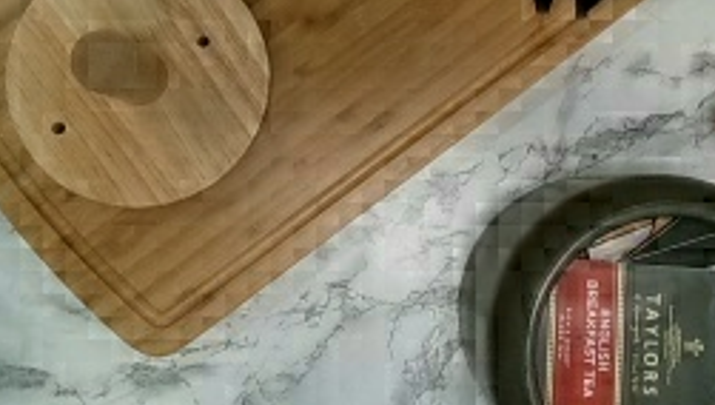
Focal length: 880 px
Query: For this photo, is the spot at pixel (252,223) or the spot at pixel (685,298) closer to the camera?
Result: The spot at pixel (685,298).
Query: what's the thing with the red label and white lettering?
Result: a pack of English Breakfast tea
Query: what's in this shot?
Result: A wooden cutting board with a round wooden disc on it sits on a marble-look surface, next to a dark round dish holding a pack of Taylors English Breakfast tea.
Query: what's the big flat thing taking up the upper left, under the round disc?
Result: It's a wooden cutting board with a groove around its edge.
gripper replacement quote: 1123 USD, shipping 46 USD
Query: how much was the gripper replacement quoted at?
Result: The gripper replacement was quoted at 1123 USD.
Query: Give me the depth of the spot at pixel (662,132).
Result: About 53.2 cm.
Query: The spot at pixel (591,55) is less than 30 cm from camera, true?
Result: No.
Query: Along the viewing direction, how far away is the bamboo cutting board seen at (340,61)?
Result: About 51.6 cm.
